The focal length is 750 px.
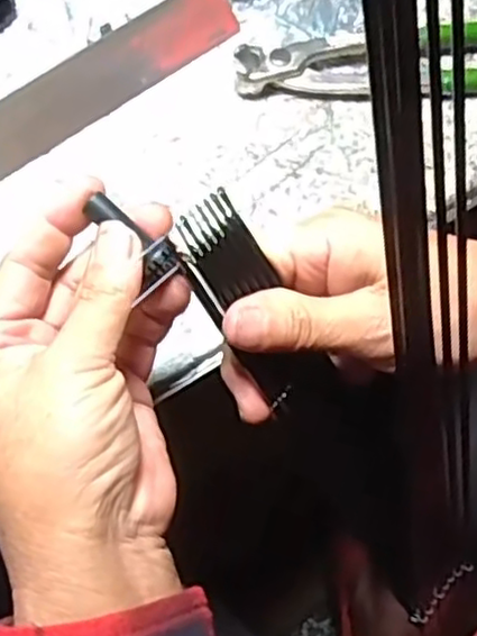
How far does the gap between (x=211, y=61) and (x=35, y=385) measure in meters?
0.273

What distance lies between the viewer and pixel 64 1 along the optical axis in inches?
18.22

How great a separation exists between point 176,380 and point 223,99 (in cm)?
17.0

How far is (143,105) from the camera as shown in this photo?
416 mm

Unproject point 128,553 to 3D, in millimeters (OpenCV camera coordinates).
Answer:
(-34, 72, 229)

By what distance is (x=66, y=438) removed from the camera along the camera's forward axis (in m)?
0.215

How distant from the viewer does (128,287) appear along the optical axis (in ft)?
0.816

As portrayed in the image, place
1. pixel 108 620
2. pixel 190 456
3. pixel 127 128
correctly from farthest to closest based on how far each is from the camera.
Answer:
pixel 190 456 > pixel 127 128 > pixel 108 620

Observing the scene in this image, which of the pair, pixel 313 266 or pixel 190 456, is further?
pixel 190 456

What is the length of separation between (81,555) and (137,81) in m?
0.287

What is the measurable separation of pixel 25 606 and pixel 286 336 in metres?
0.123

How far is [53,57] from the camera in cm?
44.0

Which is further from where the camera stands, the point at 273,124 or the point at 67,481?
the point at 273,124

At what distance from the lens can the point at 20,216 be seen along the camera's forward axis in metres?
0.382

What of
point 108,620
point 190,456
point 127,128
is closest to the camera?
point 108,620

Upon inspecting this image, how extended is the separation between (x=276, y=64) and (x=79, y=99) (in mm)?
108

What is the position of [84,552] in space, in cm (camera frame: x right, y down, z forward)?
(-4.5, 6.8, 21.5)

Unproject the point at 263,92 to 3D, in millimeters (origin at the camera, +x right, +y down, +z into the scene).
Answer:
(13, -123, 416)

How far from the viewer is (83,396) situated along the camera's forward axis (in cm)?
22.1

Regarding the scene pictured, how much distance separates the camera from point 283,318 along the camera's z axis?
268mm

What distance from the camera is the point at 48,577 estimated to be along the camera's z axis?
0.700ft

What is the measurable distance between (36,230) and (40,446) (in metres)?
0.190

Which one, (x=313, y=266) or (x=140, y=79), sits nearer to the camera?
(x=313, y=266)
